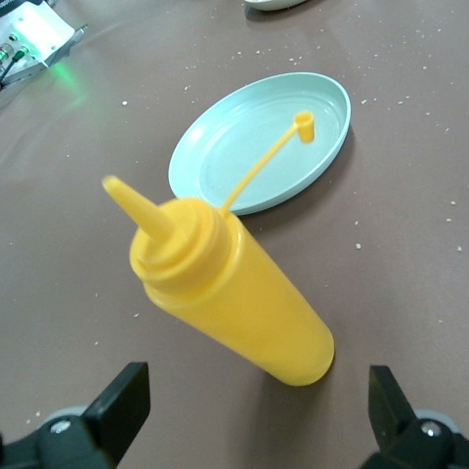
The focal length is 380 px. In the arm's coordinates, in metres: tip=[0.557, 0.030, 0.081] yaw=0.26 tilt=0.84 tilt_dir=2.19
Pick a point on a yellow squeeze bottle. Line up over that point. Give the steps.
Yellow squeeze bottle: at (228, 294)
Going straight down, the gripper lands at: (323, 416)
Offset right in the picture ≈ 0.004 m
Offset up in the picture ≈ 0.018 m
Picture right, in the arm's axes = (cos(yaw), sin(yaw)) = (cos(0.26), sin(0.26)) = (0.966, 0.257)
Picture up, in the arm's axes = (-sin(yaw), cos(yaw)) = (-0.257, 0.966)
Move = offset right × picture right + offset up × picture up = 0.004 × (0.966, 0.257) + 0.018 × (-0.257, 0.966) = (-0.001, 0.018) m
New position = tip + move = (0.557, 0.030) + (-0.001, 0.018) = (0.556, 0.048) m
Length of the move = √((-0.001)² + 0.018²) = 0.018 m
Lined up already (within 0.02 m)? 0.018 < 0.02, so yes
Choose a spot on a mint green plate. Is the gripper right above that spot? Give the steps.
Mint green plate: at (257, 137)
Going straight down, the gripper lands at: (323, 416)
Offset right in the picture ≈ -0.052 m
Offset up in the picture ≈ 0.286 m
Picture right, in the arm's axes = (cos(yaw), sin(yaw)) = (cos(0.26), sin(0.26)) = (0.966, 0.257)
Picture up, in the arm's axes = (-sin(yaw), cos(yaw)) = (-0.257, 0.966)
Move = offset right × picture right + offset up × picture up = -0.052 × (0.966, 0.257) + 0.286 × (-0.257, 0.966) = (-0.124, 0.263) m
New position = tip + move = (0.557, 0.030) + (-0.124, 0.263) = (0.433, 0.293) m
Length of the move = √((-0.124)² + 0.263²) = 0.291 m
Lined up (within 0.02 m)? 0.291 ≥ 0.02, so no
